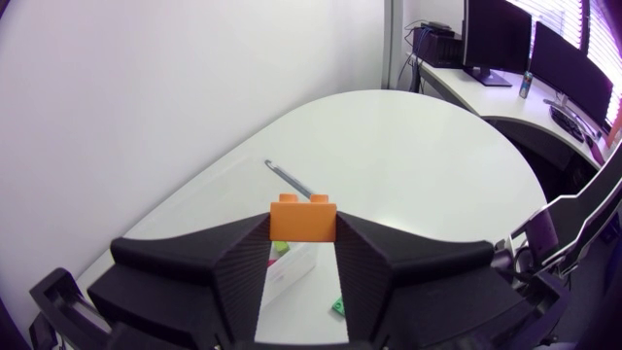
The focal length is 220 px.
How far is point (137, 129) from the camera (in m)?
0.423
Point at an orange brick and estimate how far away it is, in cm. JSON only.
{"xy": [303, 216], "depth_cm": 9.8}
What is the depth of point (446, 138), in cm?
59.3
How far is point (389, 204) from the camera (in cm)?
45.9
